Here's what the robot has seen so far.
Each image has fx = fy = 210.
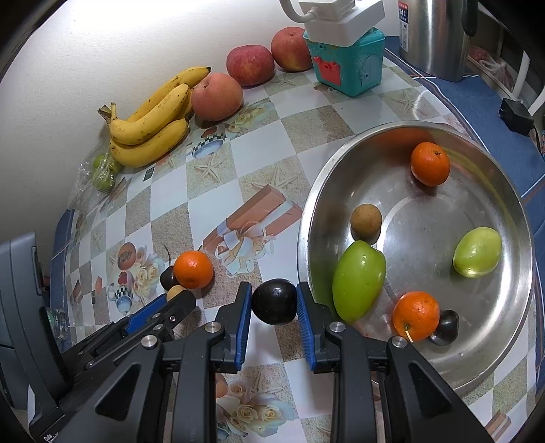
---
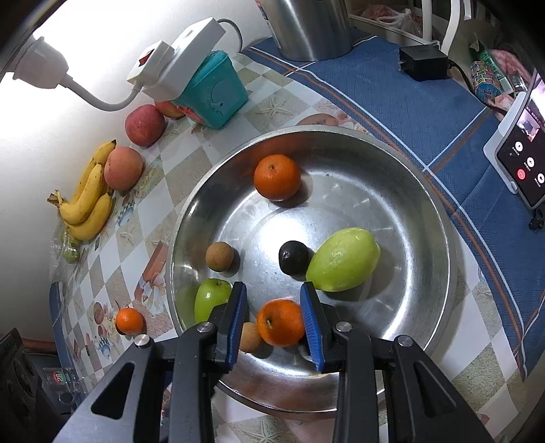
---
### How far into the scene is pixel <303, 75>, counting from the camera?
Roughly 8.8in.

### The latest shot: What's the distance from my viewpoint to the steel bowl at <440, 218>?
4.3in or so.

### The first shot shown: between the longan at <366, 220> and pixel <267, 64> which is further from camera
That would be pixel <267, 64>.

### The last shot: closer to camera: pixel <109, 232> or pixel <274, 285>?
Pixel <274, 285>, by the look of it.

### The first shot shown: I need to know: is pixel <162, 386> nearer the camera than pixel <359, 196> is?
Yes

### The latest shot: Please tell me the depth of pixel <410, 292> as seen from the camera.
Depth: 5.1in.

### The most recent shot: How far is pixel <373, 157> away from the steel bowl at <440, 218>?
Just about 2.8in.

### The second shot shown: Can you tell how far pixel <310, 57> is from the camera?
I'd say 8.8in.

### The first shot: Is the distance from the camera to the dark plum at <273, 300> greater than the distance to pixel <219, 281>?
No

